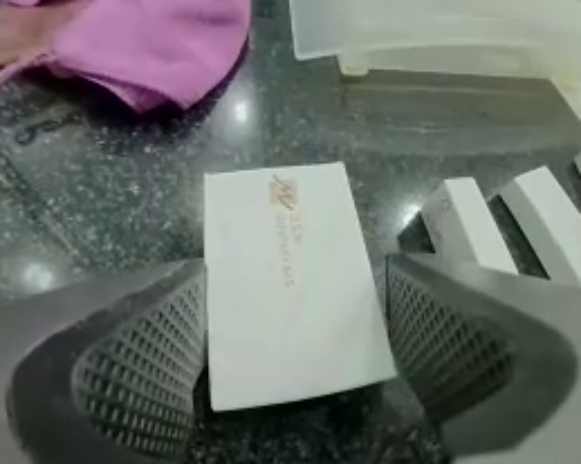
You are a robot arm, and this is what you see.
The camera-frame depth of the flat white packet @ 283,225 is 12.5 centimetres.
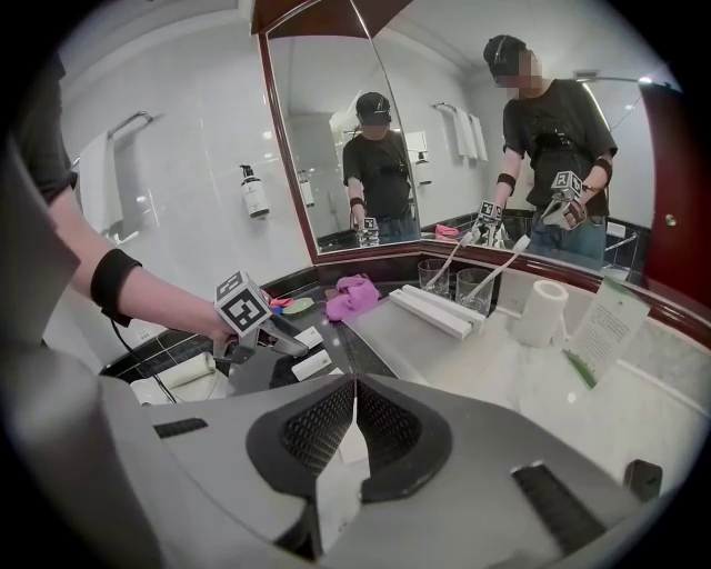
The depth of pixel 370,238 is 52.2 centimetres.
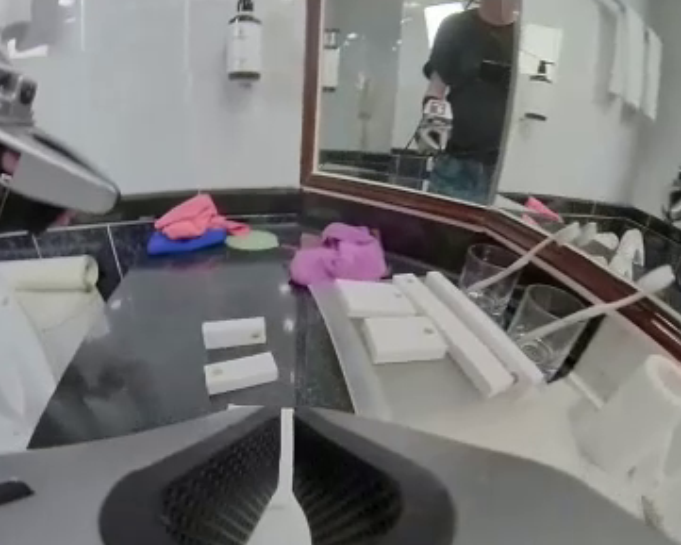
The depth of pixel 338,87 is 50.4 centimetres.
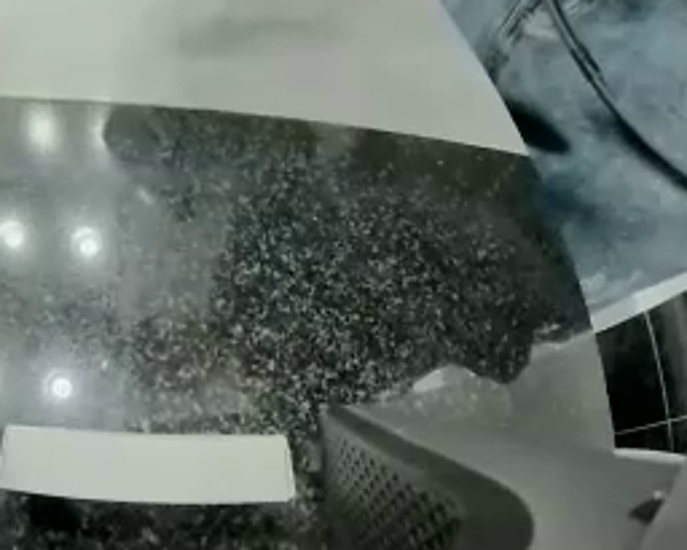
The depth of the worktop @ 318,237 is 16.4 centimetres.
